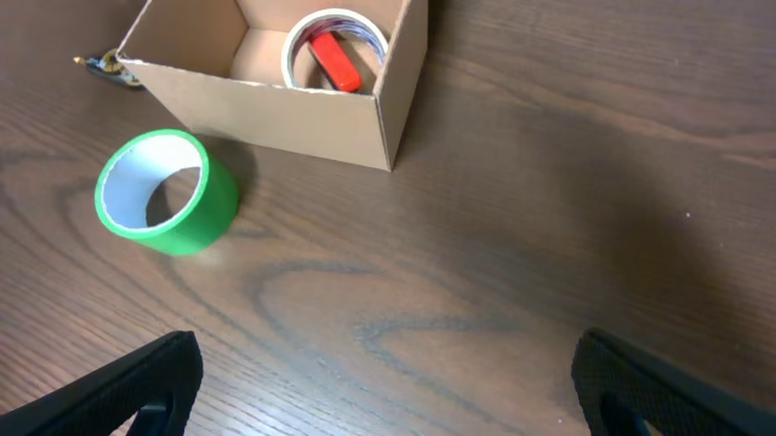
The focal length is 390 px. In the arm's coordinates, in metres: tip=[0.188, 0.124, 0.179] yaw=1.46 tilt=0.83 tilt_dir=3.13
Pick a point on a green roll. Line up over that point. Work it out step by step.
Green roll: at (165, 151)
Spot straight below the gripper: (413, 372)
Gap right in the picture ≈ -0.199 m
Gap up in the picture ≈ 0.166 m
Picture right, in the arm's axes = (cos(yaw), sin(yaw)) = (cos(1.46), sin(1.46)) = (0.111, 0.994)
Picture up, in the arm's axes = (-sin(yaw), cos(yaw)) = (-0.994, 0.111)
Move = gap right × picture right + gap up × picture up = -0.199 × (0.111, 0.994) + 0.166 × (-0.994, 0.111) = (-0.187, -0.179) m
Goal = tip + move = (0.188, 0.124) + (-0.187, -0.179) = (0.001, -0.055) m
Distance to move = √((-0.187)² + (-0.179)²) = 0.259 m
Lined up already (within 0.02 m)? 0.259 ≥ 0.02, so no
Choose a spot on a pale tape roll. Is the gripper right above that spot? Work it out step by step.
Pale tape roll: at (330, 19)
Spot straight below the gripper: (413, 372)
Gap right in the picture ≈ -0.061 m
Gap up in the picture ≈ 0.271 m
Picture right, in the arm's axes = (cos(yaw), sin(yaw)) = (cos(1.46), sin(1.46)) = (0.111, 0.994)
Picture up, in the arm's axes = (-sin(yaw), cos(yaw)) = (-0.994, 0.111)
Move = gap right × picture right + gap up × picture up = -0.061 × (0.111, 0.994) + 0.271 × (-0.994, 0.111) = (-0.276, -0.031) m
Goal = tip + move = (0.188, 0.124) + (-0.276, -0.031) = (-0.088, 0.093) m
Distance to move = √((-0.276)² + (-0.031)²) = 0.278 m
Lined up (within 0.02 m)? 0.278 ≥ 0.02, so no
